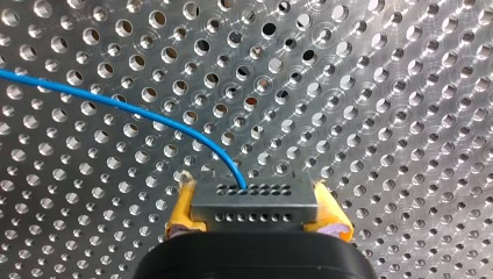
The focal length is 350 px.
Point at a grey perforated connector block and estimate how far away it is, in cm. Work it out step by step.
Location: (274, 206)
Edges: (192, 203), (316, 203)
Apparent size = 316 − 192 = 124 px
Physical size ≈ 3.9 cm
Distance from the camera = focal length × physical size / apparent size = 350 × 3.9 / 124 = 11.0 cm
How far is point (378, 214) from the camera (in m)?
0.258
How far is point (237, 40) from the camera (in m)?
0.204
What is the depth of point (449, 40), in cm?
20.3
